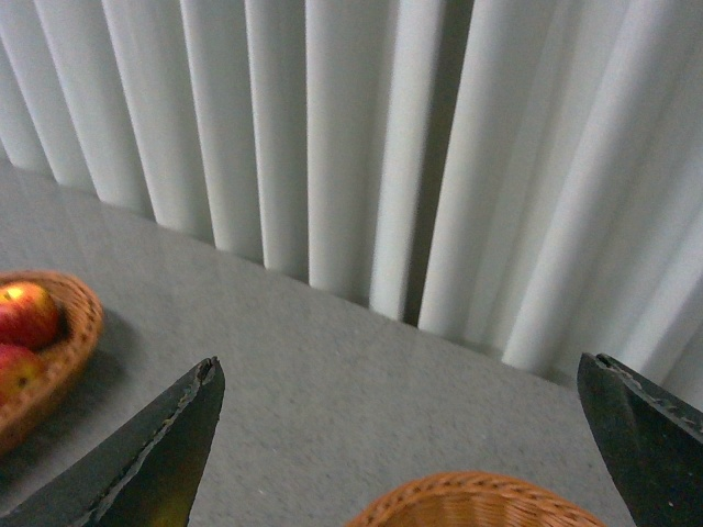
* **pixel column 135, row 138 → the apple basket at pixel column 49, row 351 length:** 384 mm
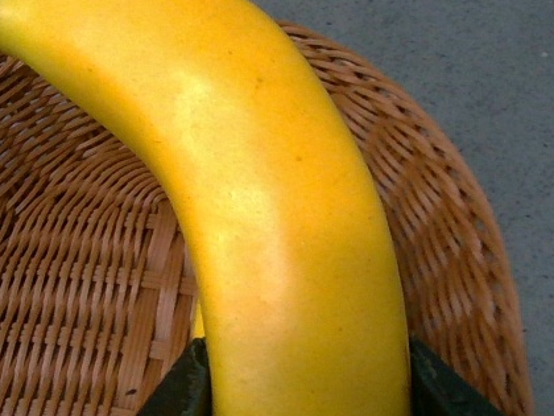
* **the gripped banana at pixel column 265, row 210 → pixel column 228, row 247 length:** 8 mm
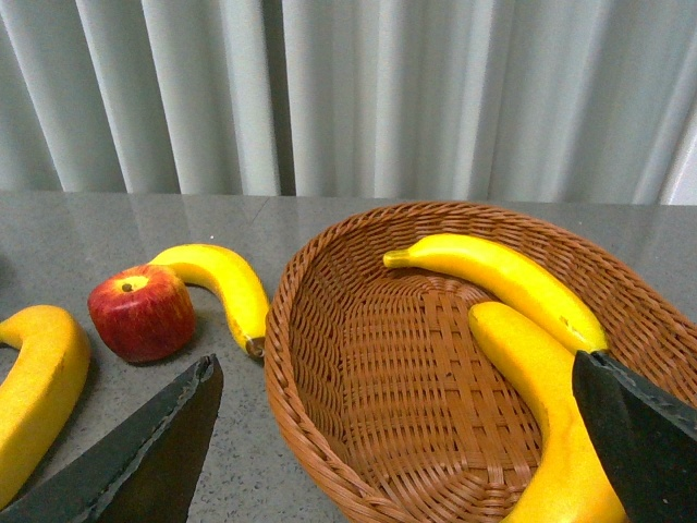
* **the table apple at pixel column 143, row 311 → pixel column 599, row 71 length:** 591 mm
